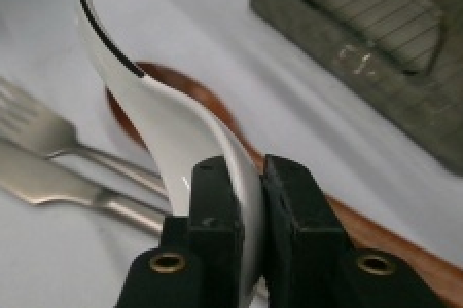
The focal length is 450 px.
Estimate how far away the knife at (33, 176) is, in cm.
20.0
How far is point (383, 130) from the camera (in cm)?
19.7
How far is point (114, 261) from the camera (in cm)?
17.7
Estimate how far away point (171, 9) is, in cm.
26.2
